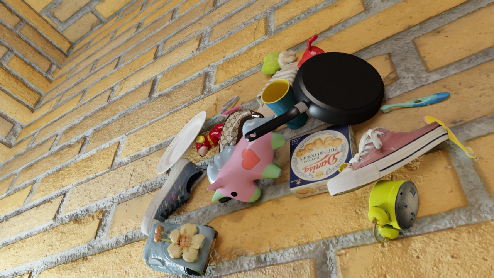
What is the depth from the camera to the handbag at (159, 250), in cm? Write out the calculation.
Edges: (143, 249), (211, 249)
True size parallel to the image plane ≈ 15.8 cm
Size in pixels = 211 − 143 = 68 px
Focal length ≈ 350 px
Depth = focal length × true size ÷ size in pixels = 350 × 15.8 ÷ 68 = 81.3 cm
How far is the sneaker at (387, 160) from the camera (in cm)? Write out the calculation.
Edges: (328, 190), (442, 127)
True size parallel to the image plane ≈ 24.0 cm
Size in pixels = √((442 − 328)² + (190 − 127)²) = 130 px
Depth = focal length × true size ÷ size in pixels = 350 × 24.0 ÷ 130 = 64.6 cm
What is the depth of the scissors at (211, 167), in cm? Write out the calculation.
Edges: (231, 136), (192, 189)
True size parallel to the image plane ≈ 16.2 cm
Size in pixels = √((231 − 192)² + (189 − 136)²) = 66 px
Depth = focal length × true size ÷ size in pixels = 350 × 16.2 ÷ 66 = 85.9 cm
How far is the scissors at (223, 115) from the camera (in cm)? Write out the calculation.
Edges: (202, 126), (238, 99)
True size parallel to the image plane ≈ 14.3 cm
Size in pixels = √((238 − 202)² + (126 − 99)²) = 45 px
Depth = focal length × true size ÷ size in pixels = 350 × 14.3 ÷ 45 = 111.2 cm
